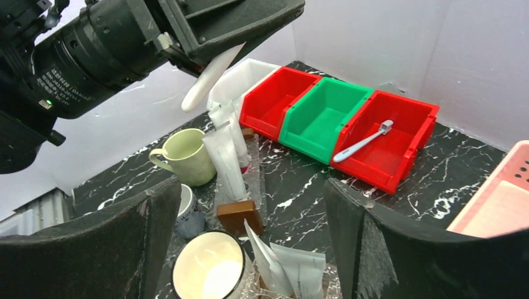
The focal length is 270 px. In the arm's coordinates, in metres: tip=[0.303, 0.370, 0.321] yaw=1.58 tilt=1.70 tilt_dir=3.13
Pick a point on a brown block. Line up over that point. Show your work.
Brown block: at (234, 212)
Where the gripper would land: below the picture
Error right in the picture ≈ -0.080 m
Error up in the picture ≈ 0.141 m
Picture right, in the arm's axes = (cos(yaw), sin(yaw)) = (cos(1.58), sin(1.58)) = (-0.009, 1.000)
Picture up, in the arm's axes = (-sin(yaw), cos(yaw)) = (-1.000, -0.009)
Move = error right × picture right + error up × picture up = -0.080 × (-0.009, 1.000) + 0.141 × (-1.000, -0.009) = (-0.140, -0.081) m
Target = tip + move = (0.303, 0.370) + (-0.140, -0.081) = (0.163, 0.289) m
Length of the move = √((-0.140)² + (-0.081)²) = 0.162 m
Lined up to begin with (within 0.02 m)? 0.162 ≥ 0.02, so no
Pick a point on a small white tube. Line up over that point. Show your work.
Small white tube: at (217, 140)
Where the gripper would land: below the picture
Error right in the picture ≈ -0.082 m
Error up in the picture ≈ 0.197 m
Picture right, in the arm's axes = (cos(yaw), sin(yaw)) = (cos(1.58), sin(1.58)) = (-0.009, 1.000)
Picture up, in the arm's axes = (-sin(yaw), cos(yaw)) = (-1.000, -0.009)
Move = error right × picture right + error up × picture up = -0.082 × (-0.009, 1.000) + 0.197 × (-1.000, -0.009) = (-0.196, -0.084) m
Target = tip + move = (0.303, 0.370) + (-0.196, -0.084) = (0.107, 0.286) m
Length of the move = √((-0.196)² + (-0.084)²) = 0.213 m
Lined up to begin with (within 0.02 m)? 0.213 ≥ 0.02, so no
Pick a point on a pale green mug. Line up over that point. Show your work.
Pale green mug: at (179, 146)
Where the gripper would land: below the picture
Error right in the picture ≈ -0.208 m
Error up in the picture ≈ 0.317 m
Picture right, in the arm's axes = (cos(yaw), sin(yaw)) = (cos(1.58), sin(1.58)) = (-0.009, 1.000)
Picture up, in the arm's axes = (-sin(yaw), cos(yaw)) = (-1.000, -0.009)
Move = error right × picture right + error up × picture up = -0.208 × (-0.009, 1.000) + 0.317 × (-1.000, -0.009) = (-0.315, -0.211) m
Target = tip + move = (0.303, 0.370) + (-0.315, -0.211) = (-0.012, 0.159) m
Length of the move = √((-0.315)² + (-0.211)²) = 0.379 m
Lined up to begin with (within 0.02 m)? 0.379 ≥ 0.02, so no
